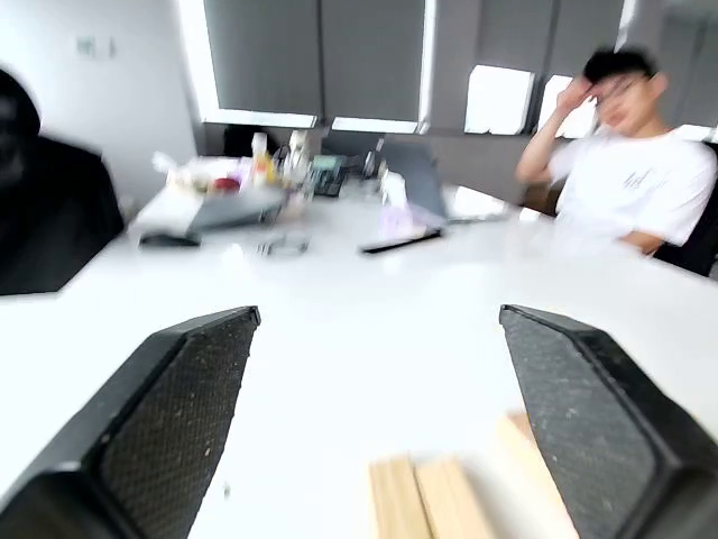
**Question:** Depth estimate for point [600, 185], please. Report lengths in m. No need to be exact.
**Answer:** 1.07 m

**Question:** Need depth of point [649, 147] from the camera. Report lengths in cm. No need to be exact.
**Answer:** 96 cm

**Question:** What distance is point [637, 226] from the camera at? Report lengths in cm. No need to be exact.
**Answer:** 101 cm

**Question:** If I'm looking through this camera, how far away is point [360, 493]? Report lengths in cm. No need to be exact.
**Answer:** 25 cm

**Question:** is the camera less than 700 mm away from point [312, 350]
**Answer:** yes

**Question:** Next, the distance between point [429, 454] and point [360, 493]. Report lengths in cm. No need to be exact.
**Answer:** 7 cm

